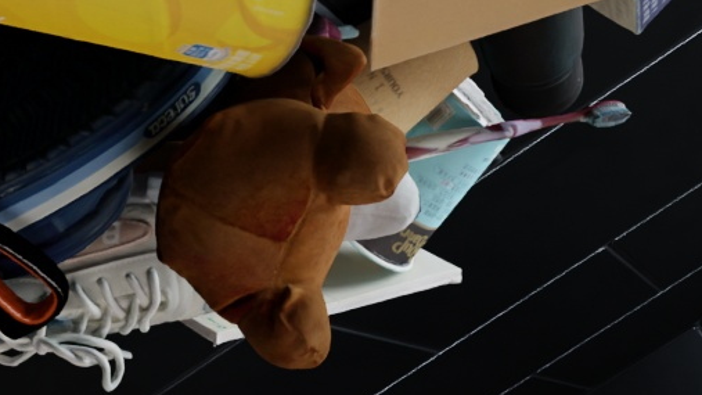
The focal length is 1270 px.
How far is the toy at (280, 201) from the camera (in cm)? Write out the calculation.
Opposite edges: (348, 41), (226, 321)
Real size across the line of sight ≈ 14.6 cm
Size in the image = sqrt((348 - 226)^2 + (321 - 41)^2) = 305 px
Depth = focal length * real size / size in the image = 1270 * 14.6 / 305 = 60.8 cm
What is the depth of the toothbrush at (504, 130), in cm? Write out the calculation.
Opposite edges: (405, 152), (629, 110)
Real size across the line of sight ≈ 14.6 cm
Size in the image = sqrt((629 - 405)^2 + (152 - 110)^2) = 228 px
Depth = focal length * real size / size in the image = 1270 * 14.6 / 228 = 81.3 cm
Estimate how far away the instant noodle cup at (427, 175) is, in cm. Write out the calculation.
Opposite edges: (487, 99), (362, 254)
Real size across the line of sight ≈ 13.7 cm
Size in the image = sqrt((487 - 362)^2 + (254 - 99)^2) = 199 px
Depth = focal length * real size / size in the image = 1270 * 13.7 / 199 = 87.4 cm
